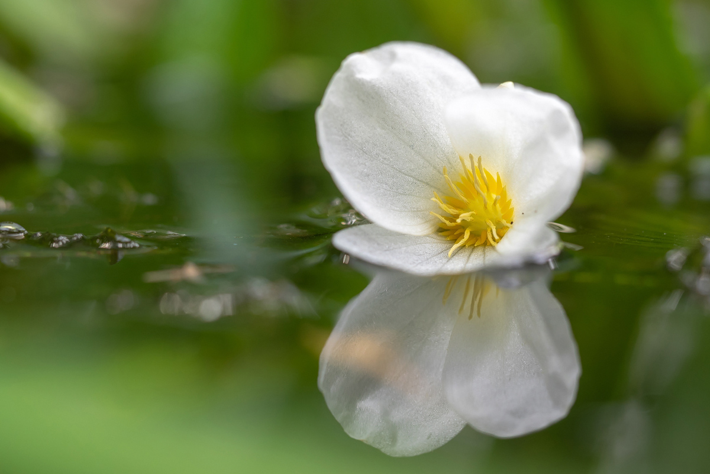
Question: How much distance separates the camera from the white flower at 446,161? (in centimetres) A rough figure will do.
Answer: 11 cm from the camera.

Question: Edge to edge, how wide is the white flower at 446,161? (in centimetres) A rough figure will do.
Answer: About 3 cm.

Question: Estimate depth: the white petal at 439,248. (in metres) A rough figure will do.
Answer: The depth is 0.10 m.

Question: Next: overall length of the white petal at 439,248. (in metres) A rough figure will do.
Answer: Best guess, 0.03 m.

